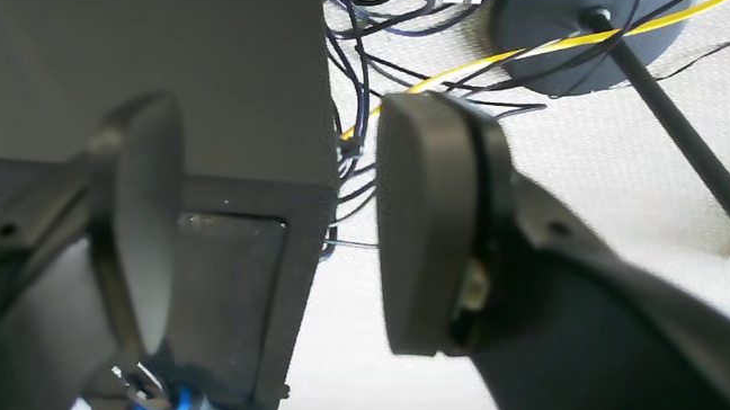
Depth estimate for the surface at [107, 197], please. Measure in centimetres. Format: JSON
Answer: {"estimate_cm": 8.6}
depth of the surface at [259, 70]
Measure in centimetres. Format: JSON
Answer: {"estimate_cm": 22.6}
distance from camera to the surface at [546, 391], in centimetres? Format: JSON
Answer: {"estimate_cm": 8.5}
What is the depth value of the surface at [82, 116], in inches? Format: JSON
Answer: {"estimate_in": 7.6}
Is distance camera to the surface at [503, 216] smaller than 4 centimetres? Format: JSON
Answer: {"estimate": false}
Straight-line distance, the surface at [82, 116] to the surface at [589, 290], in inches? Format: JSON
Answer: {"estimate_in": 6.8}
